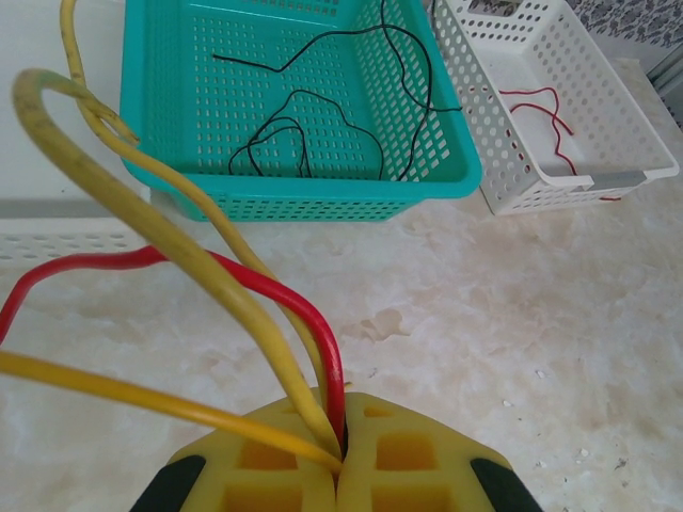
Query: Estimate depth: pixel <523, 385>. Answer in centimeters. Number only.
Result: 38.0
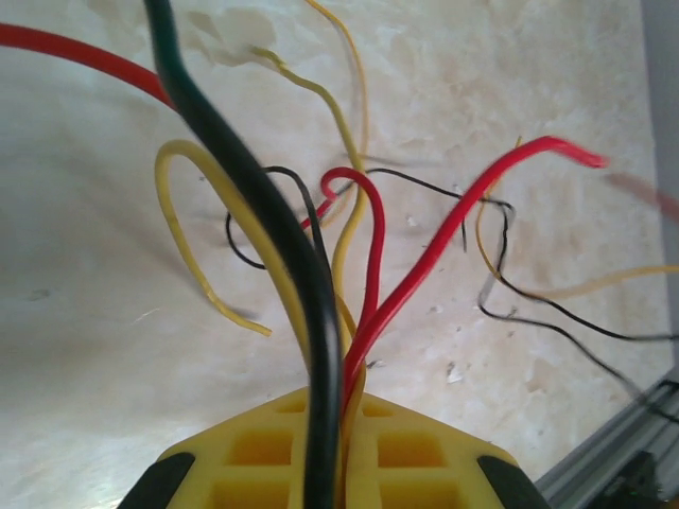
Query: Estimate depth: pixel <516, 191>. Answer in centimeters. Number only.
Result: 31.3
